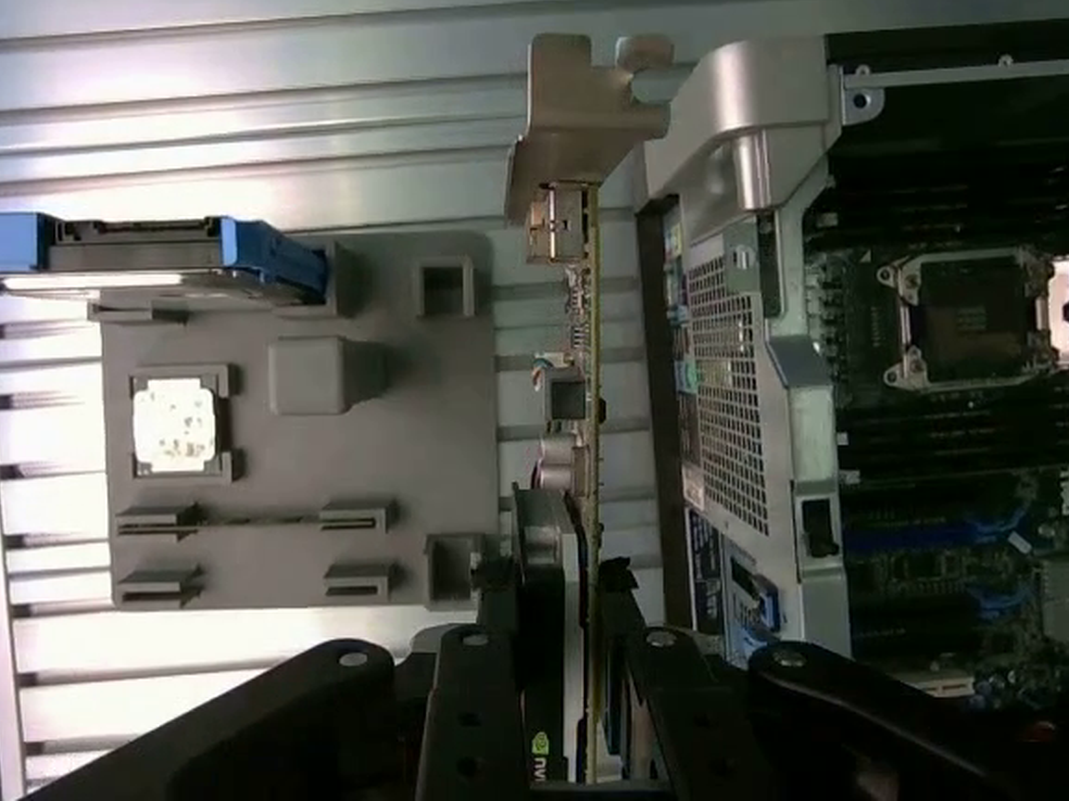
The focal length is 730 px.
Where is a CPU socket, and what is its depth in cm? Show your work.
Location: (973, 319)
Opposite edges: (900, 323), (1048, 315)
Apparent span = sqrt((1048 - 900)**2 + (323 - 315)**2) = 148 px
Actual span ~ 8.3 cm
Distance from the camera = focal length * actual span / apparent span = 730 * 8.3 / 148 = 40.9 cm
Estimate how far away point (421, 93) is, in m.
0.410
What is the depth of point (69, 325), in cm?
41.1
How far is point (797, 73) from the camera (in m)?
0.244
